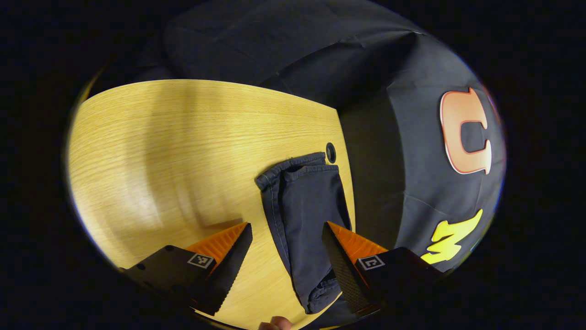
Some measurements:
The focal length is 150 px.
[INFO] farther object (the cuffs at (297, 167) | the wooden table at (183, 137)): The cuffs
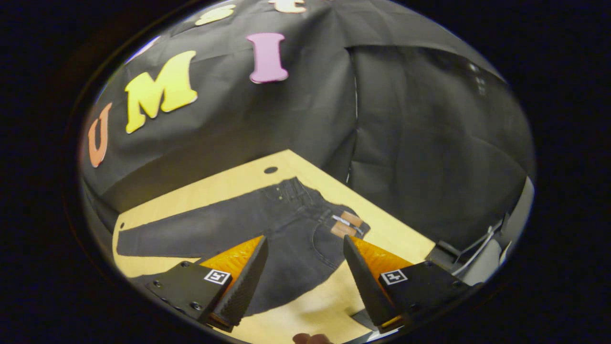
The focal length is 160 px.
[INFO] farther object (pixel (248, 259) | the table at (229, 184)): The table at (229, 184)
